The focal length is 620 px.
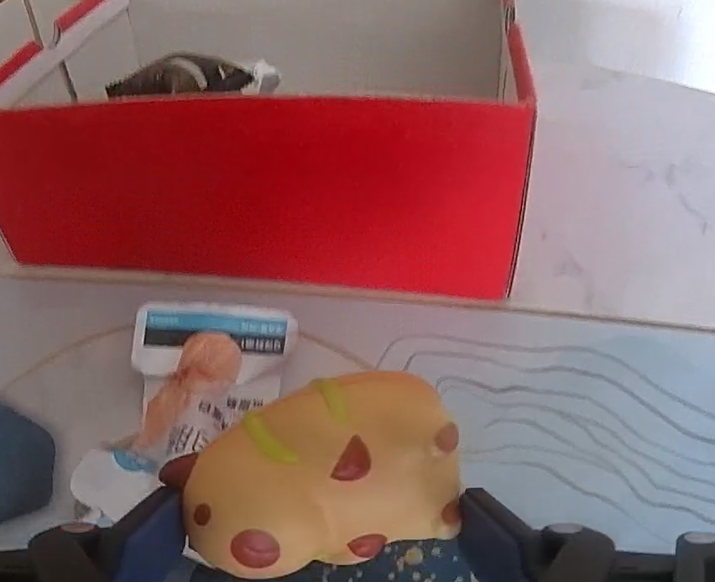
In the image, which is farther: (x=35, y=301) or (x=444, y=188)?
(x=35, y=301)

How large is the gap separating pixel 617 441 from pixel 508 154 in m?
0.126

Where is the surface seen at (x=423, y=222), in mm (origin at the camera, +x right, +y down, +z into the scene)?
(29, -30, 269)

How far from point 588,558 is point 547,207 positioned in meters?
0.293

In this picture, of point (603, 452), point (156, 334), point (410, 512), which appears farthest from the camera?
point (156, 334)

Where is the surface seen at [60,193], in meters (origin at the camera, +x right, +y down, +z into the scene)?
(-0.149, -0.052, 0.289)

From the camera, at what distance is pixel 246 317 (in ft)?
0.903

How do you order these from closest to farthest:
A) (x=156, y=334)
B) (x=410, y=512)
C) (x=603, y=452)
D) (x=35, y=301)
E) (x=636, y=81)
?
(x=410, y=512), (x=603, y=452), (x=156, y=334), (x=35, y=301), (x=636, y=81)

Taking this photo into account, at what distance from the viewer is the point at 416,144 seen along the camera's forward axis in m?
0.238

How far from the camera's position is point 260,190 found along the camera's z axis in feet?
0.881

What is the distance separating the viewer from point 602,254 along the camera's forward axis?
1.056 ft

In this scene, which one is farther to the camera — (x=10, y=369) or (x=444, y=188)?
(x=10, y=369)

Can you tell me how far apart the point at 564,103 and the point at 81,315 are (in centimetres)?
36.1

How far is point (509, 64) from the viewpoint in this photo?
0.293m

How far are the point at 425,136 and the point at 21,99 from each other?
0.790 feet

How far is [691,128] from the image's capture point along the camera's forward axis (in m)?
0.416

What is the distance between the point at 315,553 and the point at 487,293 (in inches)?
7.74

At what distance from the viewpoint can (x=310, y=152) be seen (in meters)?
0.249

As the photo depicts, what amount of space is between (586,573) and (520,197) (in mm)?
193

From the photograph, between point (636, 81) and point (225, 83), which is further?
point (636, 81)

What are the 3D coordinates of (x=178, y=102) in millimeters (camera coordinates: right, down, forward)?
(-71, -77, 237)

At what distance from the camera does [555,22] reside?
1.059 metres

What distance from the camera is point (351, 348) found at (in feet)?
0.929
